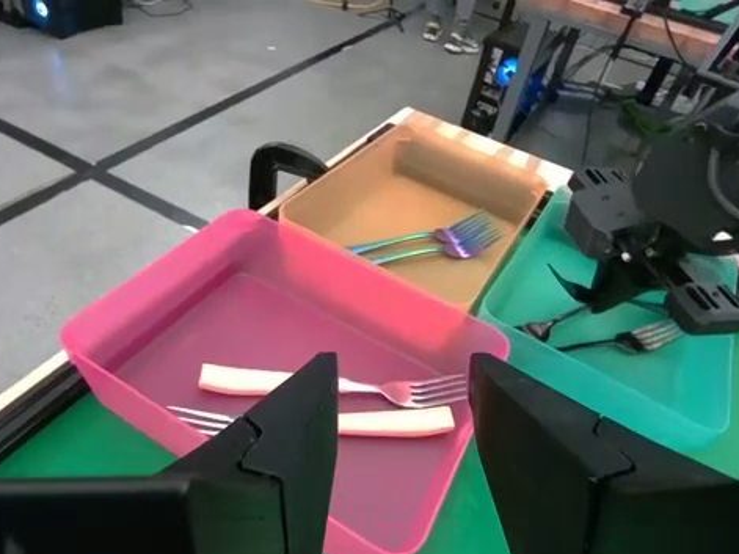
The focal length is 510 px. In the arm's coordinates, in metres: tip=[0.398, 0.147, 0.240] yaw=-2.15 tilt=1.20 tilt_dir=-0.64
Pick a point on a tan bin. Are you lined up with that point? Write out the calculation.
Tan bin: pixel (323, 201)
Where the gripper would land, going straight down: below the picture
Error right in the picture ≈ -0.016 m
Error up in the picture ≈ 0.382 m
Picture right, in the arm's axes = (cos(yaw), sin(yaw)) = (cos(-2.15), sin(-2.15)) = (-0.547, -0.837)
Picture up, in the arm's axes = (-sin(yaw), cos(yaw)) = (0.837, -0.547)
Move = error right × picture right + error up × picture up = -0.016 × (-0.547, -0.837) + 0.382 × (0.837, -0.547) = (0.328, -0.196) m
Goal = tip + move = (0.398, 0.147) + (0.328, -0.196) = (0.726, -0.049) m
Length of the move = √(0.328² + (-0.196)²) = 0.382 m
Lined up (within 0.02 m)? 0.382 ≥ 0.02, so no
